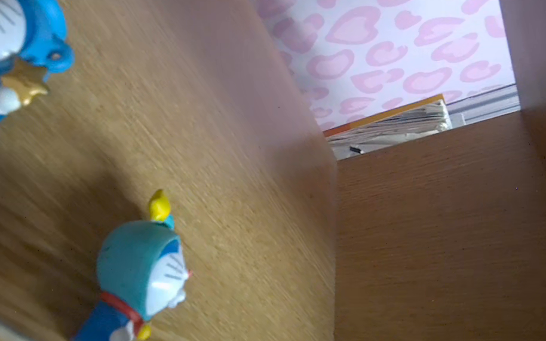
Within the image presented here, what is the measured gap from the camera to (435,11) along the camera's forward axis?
583 millimetres

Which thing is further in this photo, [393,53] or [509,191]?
[393,53]

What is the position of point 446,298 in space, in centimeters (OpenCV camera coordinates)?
(10.9, 7.8, 28.6)

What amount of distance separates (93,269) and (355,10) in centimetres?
52.0

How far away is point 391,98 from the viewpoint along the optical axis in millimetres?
758

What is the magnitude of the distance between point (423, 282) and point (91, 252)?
0.240m

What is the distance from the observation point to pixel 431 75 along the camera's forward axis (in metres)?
0.714

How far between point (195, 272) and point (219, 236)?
0.086 ft

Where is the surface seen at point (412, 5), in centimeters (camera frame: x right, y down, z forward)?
(17.7, -20.4, 56.8)

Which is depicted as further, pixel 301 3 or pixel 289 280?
pixel 301 3

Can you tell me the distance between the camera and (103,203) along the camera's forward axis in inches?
5.28

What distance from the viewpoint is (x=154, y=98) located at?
6.78 inches

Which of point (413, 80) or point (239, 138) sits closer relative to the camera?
point (239, 138)

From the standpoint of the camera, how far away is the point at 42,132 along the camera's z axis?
0.117 meters

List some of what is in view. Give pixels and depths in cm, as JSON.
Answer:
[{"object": "small blue toy", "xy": [143, 288], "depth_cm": 11.0}]

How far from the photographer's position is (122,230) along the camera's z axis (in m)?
0.117

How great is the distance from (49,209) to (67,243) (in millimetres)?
11

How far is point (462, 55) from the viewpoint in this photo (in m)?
0.674
